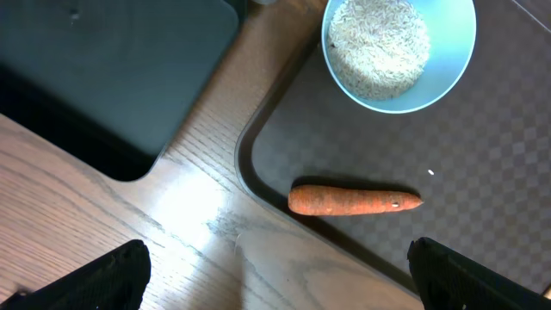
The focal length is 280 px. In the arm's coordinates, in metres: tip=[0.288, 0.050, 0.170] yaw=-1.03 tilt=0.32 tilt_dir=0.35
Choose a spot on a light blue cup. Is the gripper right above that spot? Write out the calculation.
Light blue cup: pixel (448, 14)
Where the gripper would land: (265, 163)
Gap right in the image ≈ 0.147 m
Gap up in the image ≈ 0.131 m
Image right, in the arm's axes = (cos(yaw), sin(yaw)) = (cos(-1.03), sin(-1.03)) = (0.515, -0.857)
Image up, in the arm's axes = (-sin(yaw), cos(yaw)) = (0.857, 0.515)
Move = gap right × image right + gap up × image up = 0.147 × (0.515, -0.857) + 0.131 × (0.857, 0.515) = (0.188, -0.059) m
Goal = tip + move = (0.288, 0.050) + (0.188, -0.059) = (0.476, -0.009) m
Length of the move = √(0.188² + (-0.059)²) = 0.197 m
Lined up (within 0.02 m)? 0.197 ≥ 0.02, so no
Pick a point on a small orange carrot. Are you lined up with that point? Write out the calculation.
Small orange carrot: pixel (314, 199)
Where the gripper would land: (265, 163)
Gap right in the image ≈ 0.043 m
Gap up in the image ≈ -0.027 m
Image right, in the arm's axes = (cos(yaw), sin(yaw)) = (cos(-1.03), sin(-1.03)) = (0.515, -0.857)
Image up, in the arm's axes = (-sin(yaw), cos(yaw)) = (0.857, 0.515)
Move = gap right × image right + gap up × image up = 0.043 × (0.515, -0.857) + (-0.027) × (0.857, 0.515) = (-0.001, -0.051) m
Goal = tip + move = (0.288, 0.050) + (-0.001, -0.051) = (0.287, -0.001) m
Length of the move = √((-0.001)² + (-0.051)²) = 0.051 m
Lined up (within 0.02 m)? 0.051 ≥ 0.02, so no
